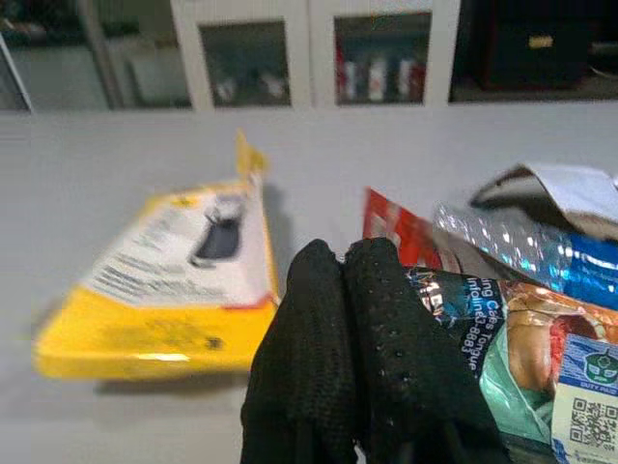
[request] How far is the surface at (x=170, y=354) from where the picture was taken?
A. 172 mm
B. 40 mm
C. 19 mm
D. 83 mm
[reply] A.
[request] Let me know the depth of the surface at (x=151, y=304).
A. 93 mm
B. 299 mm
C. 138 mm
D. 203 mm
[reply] D.
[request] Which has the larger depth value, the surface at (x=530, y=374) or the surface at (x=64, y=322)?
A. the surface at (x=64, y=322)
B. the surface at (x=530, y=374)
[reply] A.
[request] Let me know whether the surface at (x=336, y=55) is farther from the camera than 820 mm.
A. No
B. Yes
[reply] B.
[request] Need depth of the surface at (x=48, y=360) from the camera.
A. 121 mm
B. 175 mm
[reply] B.
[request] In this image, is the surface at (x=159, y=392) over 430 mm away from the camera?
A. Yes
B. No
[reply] B.
